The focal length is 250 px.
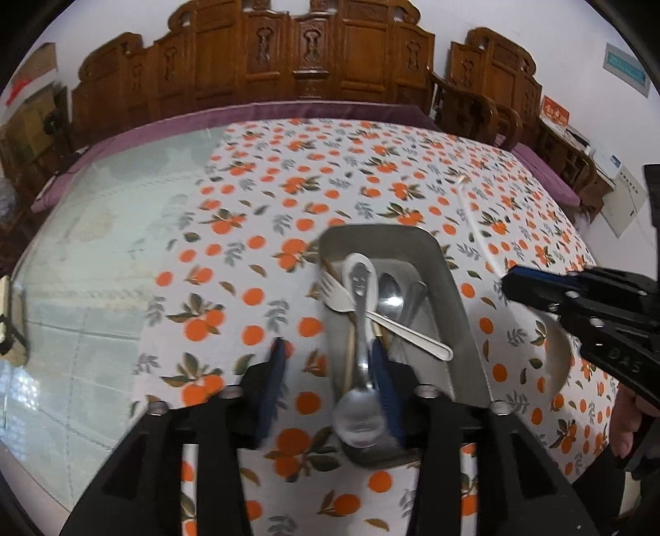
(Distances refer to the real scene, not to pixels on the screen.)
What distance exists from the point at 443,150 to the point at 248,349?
57.1 cm

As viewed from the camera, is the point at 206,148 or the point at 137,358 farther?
the point at 206,148

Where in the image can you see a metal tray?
[450,285]

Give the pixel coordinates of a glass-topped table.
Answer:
(103, 248)

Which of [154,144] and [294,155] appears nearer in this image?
[294,155]

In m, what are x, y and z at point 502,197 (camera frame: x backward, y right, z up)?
(-0.409, 0.353, 0.169)

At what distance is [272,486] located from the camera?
15.2 cm

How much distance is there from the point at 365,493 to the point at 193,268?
29.0cm

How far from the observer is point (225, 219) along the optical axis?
31.2 centimetres

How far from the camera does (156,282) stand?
25.0 cm

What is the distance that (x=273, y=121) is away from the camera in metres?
0.512

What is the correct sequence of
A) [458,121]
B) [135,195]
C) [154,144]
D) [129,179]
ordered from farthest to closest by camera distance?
1. [458,121]
2. [154,144]
3. [129,179]
4. [135,195]

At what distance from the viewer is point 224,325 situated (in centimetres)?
23.1

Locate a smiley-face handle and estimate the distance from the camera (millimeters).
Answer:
(360, 326), 227 millimeters

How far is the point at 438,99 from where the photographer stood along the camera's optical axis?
876 mm

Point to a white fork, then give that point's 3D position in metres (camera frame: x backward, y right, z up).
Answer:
(396, 326), at (-0.228, 0.062, -0.043)

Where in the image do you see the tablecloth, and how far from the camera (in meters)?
[330,173], 0.385 meters

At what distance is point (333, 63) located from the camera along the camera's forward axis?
847mm

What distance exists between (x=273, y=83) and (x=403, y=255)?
1.126 metres

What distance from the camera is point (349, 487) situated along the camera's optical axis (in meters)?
0.155

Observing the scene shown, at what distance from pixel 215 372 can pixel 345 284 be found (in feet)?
0.481

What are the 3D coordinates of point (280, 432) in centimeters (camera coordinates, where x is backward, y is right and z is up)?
(-18.0, -4.1, -12.6)
